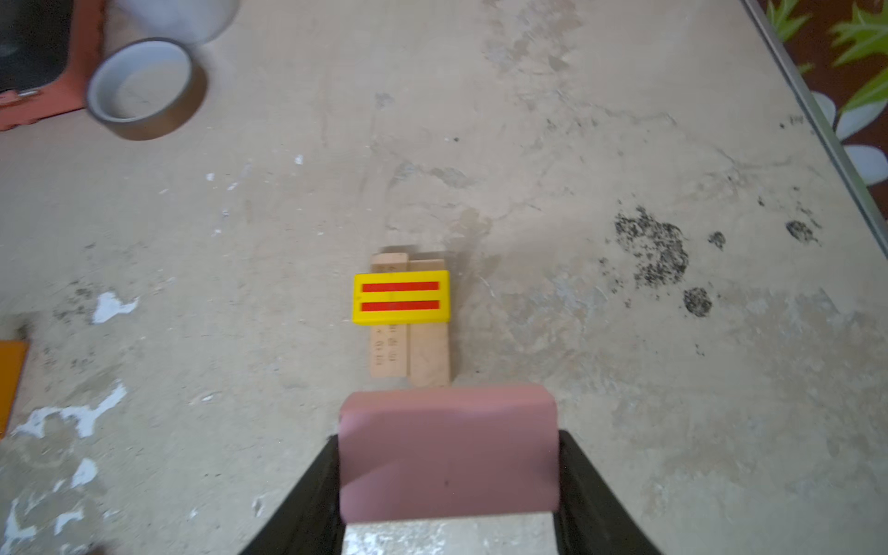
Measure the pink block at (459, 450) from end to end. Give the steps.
True size ≈ 5.8 cm
Opposite edges: (340, 458), (558, 445)
Apparent size = sqrt((558 - 340)^2 + (458 - 445)^2) = 218 px
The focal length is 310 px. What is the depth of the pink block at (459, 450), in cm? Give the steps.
Distance from the camera = focal length * true size / apparent size = 310 * 5.8 / 218 = 8.2 cm
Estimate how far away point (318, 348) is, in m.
0.208
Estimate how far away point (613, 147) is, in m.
0.247
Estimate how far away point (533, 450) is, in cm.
8.3
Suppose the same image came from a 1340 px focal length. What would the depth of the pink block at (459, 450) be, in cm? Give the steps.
Distance from the camera = focal length * true size / apparent size = 1340 * 5.8 / 218 = 35.7 cm
